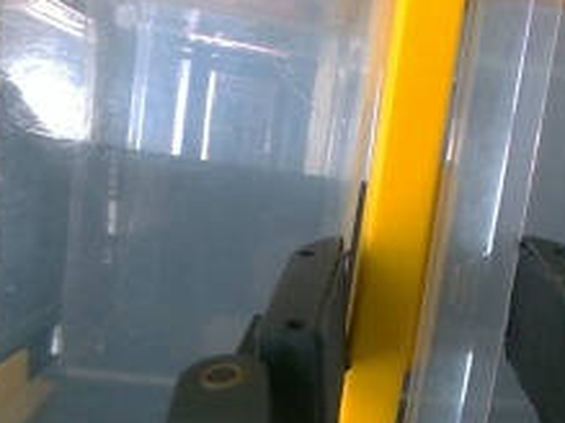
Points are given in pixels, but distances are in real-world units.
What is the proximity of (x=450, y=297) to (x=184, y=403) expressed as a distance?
5.7 cm

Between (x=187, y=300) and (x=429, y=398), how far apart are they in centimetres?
8.1

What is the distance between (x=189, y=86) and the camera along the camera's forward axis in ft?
0.506

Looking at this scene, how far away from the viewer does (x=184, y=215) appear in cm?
16.0

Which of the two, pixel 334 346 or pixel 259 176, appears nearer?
pixel 334 346

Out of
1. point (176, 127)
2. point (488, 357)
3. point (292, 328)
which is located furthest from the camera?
point (176, 127)

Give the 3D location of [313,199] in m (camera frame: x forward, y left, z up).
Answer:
(0.162, -0.009, 0.003)

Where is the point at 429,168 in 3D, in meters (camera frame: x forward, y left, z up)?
(0.099, -0.027, 0.008)

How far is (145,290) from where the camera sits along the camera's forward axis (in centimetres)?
16.2

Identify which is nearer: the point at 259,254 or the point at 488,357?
the point at 488,357

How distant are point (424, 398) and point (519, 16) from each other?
73 mm

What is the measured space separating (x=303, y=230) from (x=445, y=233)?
2.57 inches

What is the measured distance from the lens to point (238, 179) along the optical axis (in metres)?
0.159

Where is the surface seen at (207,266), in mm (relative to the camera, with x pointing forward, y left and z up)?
(162, 20, -16)

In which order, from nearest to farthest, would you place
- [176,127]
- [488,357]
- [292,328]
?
[292,328]
[488,357]
[176,127]

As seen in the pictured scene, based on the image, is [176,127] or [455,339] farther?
[176,127]

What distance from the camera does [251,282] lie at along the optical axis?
164 millimetres

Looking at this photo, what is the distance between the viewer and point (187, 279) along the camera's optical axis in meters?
0.162

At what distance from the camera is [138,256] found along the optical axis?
0.525 feet

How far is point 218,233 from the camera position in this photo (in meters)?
0.161

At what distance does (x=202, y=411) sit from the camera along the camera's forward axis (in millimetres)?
62
